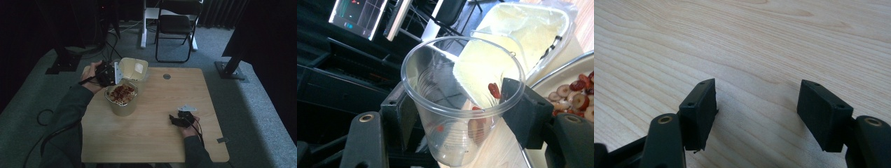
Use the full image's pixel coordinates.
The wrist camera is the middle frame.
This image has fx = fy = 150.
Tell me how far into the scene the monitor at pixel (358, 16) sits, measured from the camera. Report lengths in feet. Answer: 4.8 feet.
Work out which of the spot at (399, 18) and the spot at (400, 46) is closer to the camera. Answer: The spot at (399, 18).
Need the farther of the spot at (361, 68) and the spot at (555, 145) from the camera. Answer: The spot at (361, 68).
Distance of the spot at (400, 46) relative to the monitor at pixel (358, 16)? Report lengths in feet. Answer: 1.9 feet.
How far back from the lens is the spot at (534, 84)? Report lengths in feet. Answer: 0.6 feet.
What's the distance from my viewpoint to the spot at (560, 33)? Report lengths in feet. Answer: 0.6 feet.
